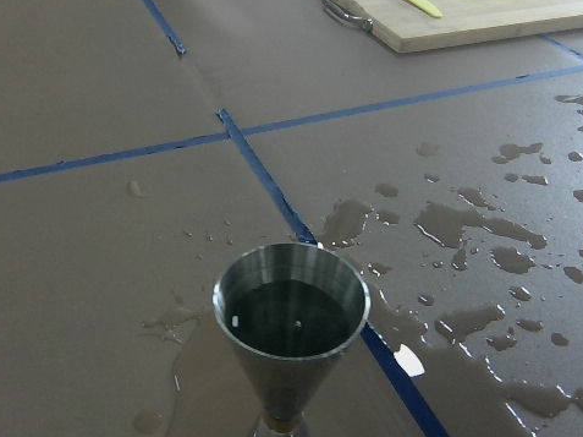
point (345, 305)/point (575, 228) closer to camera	point (345, 305)
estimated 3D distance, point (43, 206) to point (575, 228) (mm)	362
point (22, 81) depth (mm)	591
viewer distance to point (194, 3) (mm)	784
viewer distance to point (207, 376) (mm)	282
